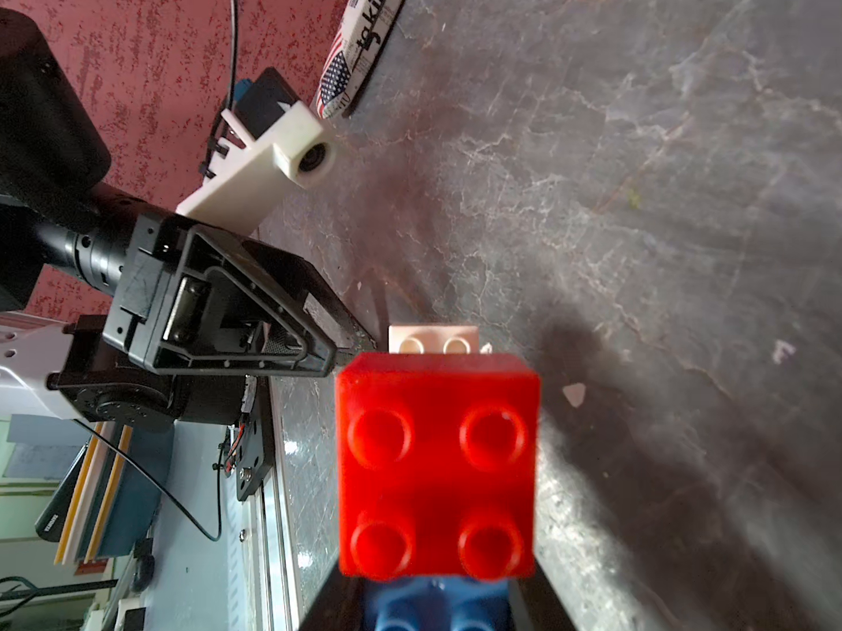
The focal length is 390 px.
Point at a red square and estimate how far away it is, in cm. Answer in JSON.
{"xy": [435, 417], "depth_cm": 6.1}
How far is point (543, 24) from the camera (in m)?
0.199
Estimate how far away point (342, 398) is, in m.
0.063
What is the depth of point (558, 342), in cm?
15.5
